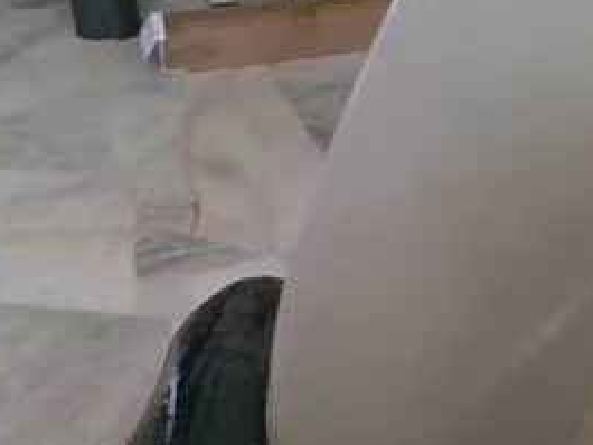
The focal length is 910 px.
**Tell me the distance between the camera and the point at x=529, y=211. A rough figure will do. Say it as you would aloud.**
Six centimetres.

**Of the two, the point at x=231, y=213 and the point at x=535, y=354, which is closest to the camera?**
The point at x=535, y=354.

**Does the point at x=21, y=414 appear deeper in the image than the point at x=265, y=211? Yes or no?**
No.

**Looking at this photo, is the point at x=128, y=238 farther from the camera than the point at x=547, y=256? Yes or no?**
Yes.

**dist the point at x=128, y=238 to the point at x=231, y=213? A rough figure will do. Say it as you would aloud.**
Fourteen centimetres.

